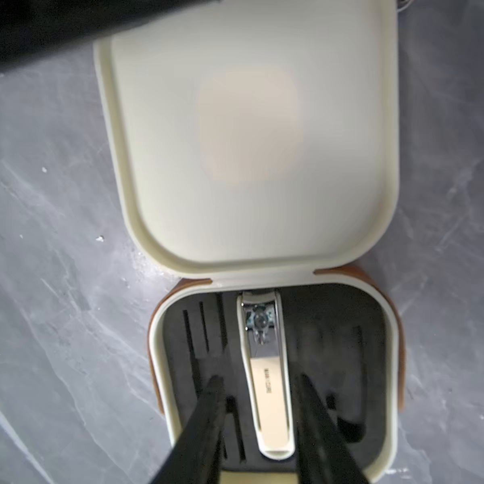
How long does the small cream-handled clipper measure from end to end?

I'd put the small cream-handled clipper at 7.8 centimetres.

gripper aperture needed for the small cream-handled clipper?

I'd put it at 1.9 centimetres.

